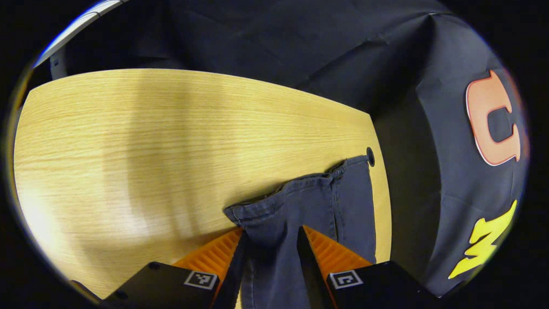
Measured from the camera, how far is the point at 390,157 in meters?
0.452

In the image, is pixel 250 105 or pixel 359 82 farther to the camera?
pixel 359 82

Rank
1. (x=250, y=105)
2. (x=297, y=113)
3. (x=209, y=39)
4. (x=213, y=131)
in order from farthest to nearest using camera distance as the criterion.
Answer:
(x=209, y=39)
(x=297, y=113)
(x=250, y=105)
(x=213, y=131)

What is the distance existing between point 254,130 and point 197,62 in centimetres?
58.2

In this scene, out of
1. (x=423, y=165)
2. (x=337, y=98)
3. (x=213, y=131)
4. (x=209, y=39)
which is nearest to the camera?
(x=213, y=131)

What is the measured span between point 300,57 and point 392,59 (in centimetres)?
31.1

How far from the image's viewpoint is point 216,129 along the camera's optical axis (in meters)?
0.164

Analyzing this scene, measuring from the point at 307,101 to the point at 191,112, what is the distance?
7.61 inches

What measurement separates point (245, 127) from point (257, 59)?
0.478 m

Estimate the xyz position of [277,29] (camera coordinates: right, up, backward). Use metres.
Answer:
(0.010, 0.440, -0.405)

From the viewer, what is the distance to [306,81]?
23.15 inches

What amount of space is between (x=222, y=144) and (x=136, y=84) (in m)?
0.119

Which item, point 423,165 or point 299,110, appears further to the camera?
point 423,165

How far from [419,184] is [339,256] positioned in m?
0.485

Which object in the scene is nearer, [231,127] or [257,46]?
[231,127]

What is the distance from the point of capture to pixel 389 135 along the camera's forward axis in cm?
44.9

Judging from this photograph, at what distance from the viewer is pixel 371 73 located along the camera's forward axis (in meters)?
0.455

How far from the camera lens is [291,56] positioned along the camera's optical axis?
498 millimetres

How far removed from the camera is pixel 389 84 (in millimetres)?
420

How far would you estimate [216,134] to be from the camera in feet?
0.534

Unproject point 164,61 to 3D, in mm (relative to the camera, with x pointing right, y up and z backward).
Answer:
(-475, 466, -543)

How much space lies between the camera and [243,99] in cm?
19.5

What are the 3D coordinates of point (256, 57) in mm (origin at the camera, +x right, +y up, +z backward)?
(-61, 380, -515)
